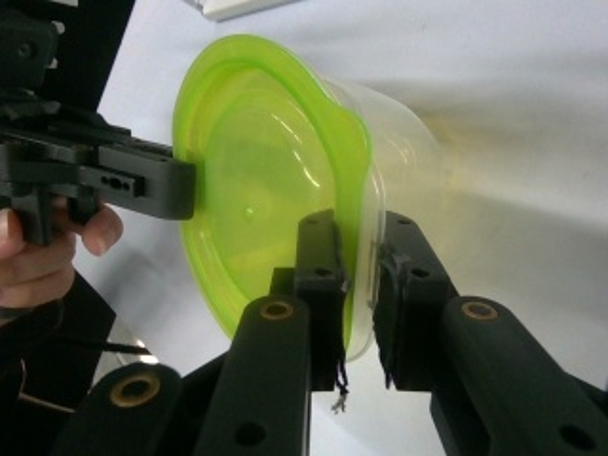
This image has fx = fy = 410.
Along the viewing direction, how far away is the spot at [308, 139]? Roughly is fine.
4 in.
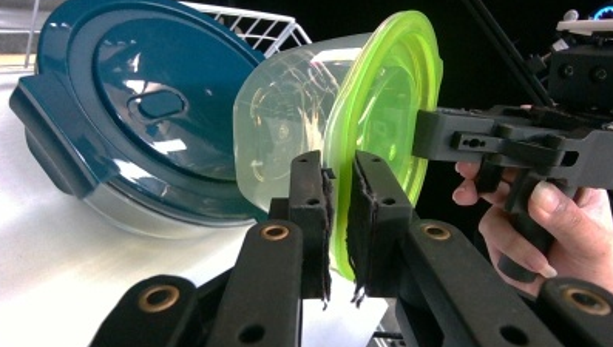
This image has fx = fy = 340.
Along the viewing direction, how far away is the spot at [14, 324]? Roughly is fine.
11 in.
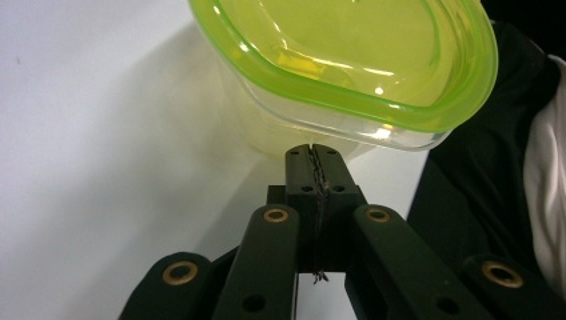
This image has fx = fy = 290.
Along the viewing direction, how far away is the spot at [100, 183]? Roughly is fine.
4 in.
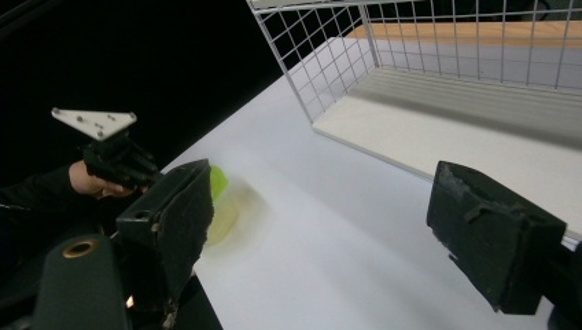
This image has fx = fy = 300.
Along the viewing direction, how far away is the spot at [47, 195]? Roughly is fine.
18 in.
